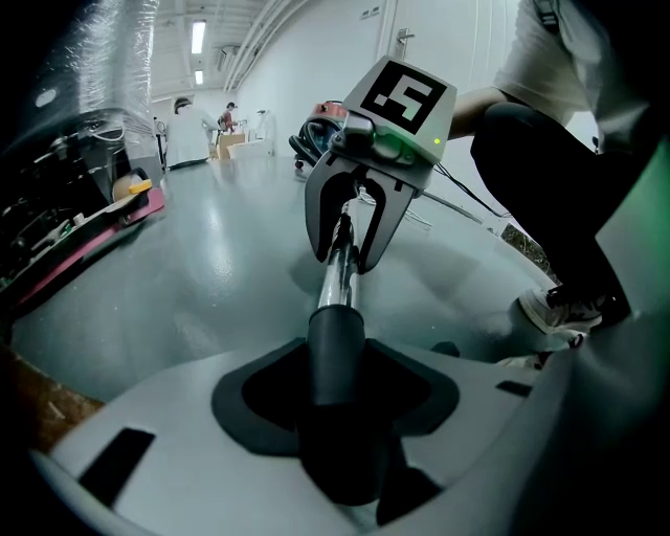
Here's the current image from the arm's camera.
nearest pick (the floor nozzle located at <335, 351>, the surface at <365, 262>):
floor nozzle located at <335, 351>
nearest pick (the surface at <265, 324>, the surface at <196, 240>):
surface at <265, 324>
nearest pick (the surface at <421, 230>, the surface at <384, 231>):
surface at <384, 231>
